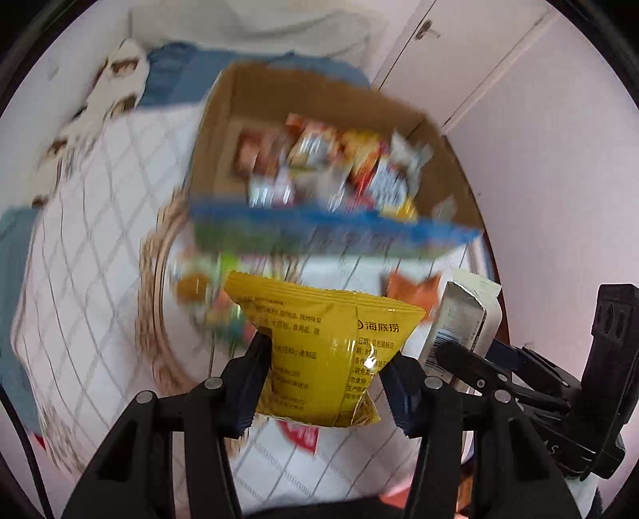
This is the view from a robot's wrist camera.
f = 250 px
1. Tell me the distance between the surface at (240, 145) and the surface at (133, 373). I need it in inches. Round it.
12
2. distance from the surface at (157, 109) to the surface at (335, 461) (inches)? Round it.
23
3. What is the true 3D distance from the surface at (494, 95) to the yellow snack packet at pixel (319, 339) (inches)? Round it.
87
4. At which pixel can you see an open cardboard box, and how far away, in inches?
(223, 131), 11 inches
